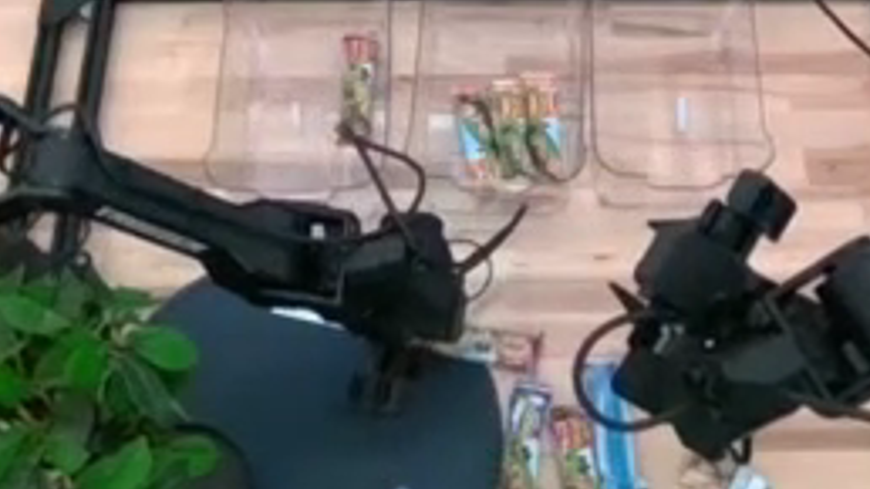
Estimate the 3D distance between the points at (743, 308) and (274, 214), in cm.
35.1
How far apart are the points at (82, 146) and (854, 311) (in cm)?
49.1
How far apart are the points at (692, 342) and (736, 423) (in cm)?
14.2
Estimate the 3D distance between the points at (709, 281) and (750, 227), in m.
0.07
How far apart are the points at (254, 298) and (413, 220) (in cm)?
20.2
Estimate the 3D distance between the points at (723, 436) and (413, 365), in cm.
38.8
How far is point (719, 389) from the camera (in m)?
0.61
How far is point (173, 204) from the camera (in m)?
0.75
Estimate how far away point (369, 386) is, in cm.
92.9
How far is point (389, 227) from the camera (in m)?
0.99
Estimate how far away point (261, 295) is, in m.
0.81
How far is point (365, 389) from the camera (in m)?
0.93
